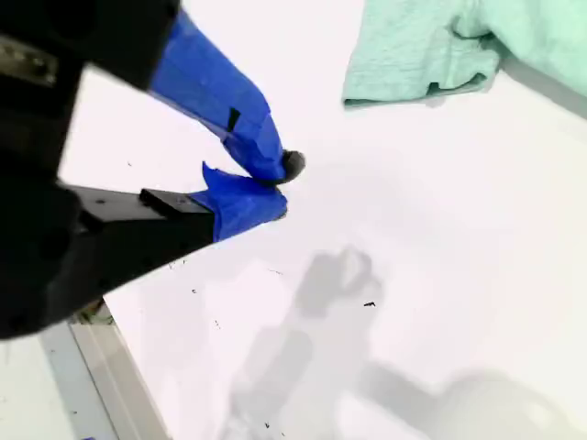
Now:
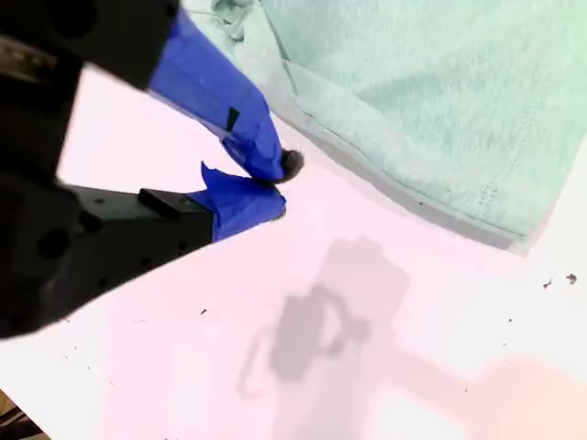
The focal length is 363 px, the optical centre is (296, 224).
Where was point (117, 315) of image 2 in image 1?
[254, 240]
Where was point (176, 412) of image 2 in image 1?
[300, 392]
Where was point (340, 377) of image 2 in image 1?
out of view
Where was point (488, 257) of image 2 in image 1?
out of view
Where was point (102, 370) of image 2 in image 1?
[211, 295]
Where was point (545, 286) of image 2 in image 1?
out of view
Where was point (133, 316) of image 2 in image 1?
[276, 250]
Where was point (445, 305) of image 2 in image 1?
out of view
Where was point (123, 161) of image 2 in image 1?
[334, 38]
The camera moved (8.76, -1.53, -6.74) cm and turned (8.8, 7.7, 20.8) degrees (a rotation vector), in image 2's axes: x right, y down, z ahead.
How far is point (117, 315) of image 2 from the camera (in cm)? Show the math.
Same point in image 1: (254, 240)
Lens distortion: small
With the camera's turn undone = (254, 240) rotated by (-8.8, -7.7, -20.8) degrees = (222, 320)
Shift in x = 222 - 117 = 105 px
Pixels from centre = 222 - 296 = -74 px
Depth = (focal length * move right - pixels from centre * move ahead) / shift = (363 * 8.76 - (-74) * (-6.74)) / 105 = (3179.88 - 498.76) / 105 = 2681.12 / 105 = 25.5 cm
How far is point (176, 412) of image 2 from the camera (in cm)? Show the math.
Same point in image 1: (300, 392)
Lens distortion: small
With the camera's turn undone = (300, 392) rotated by (-8.8, -7.7, -20.8) degrees = (326, 459)
Shift in x = 326 - 176 = 150 px
Pixels from centre = 326 - 296 = 30 px
Depth = (focal length * move right - pixels from centre * move ahead) / shift = (363 * 8.76 - 30 * (-6.74)) / 150 = (3179.88 - (-202.2)) / 150 = 3382.08 / 150 = 22.5 cm
